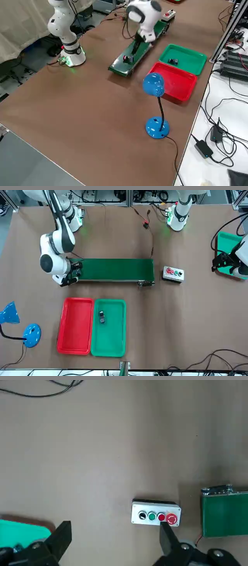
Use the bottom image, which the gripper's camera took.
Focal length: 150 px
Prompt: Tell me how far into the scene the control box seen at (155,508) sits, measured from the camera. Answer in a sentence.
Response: It's roughly 52.6 centimetres from the lens.

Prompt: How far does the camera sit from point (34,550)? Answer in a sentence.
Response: Its depth is about 9.2 centimetres.

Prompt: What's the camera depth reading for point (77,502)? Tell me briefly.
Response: Close to 59.6 centimetres.

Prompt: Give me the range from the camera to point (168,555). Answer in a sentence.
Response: The camera is 8.5 centimetres from point (168,555).

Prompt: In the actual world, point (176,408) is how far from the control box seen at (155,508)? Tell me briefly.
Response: Straight line: 37.0 centimetres.

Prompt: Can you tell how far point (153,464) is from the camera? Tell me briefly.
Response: Maybe 57.1 centimetres.

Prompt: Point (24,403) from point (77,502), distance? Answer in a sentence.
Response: My estimate is 41.8 centimetres.

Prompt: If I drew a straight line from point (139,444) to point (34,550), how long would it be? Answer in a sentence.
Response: I'd say 50.9 centimetres.

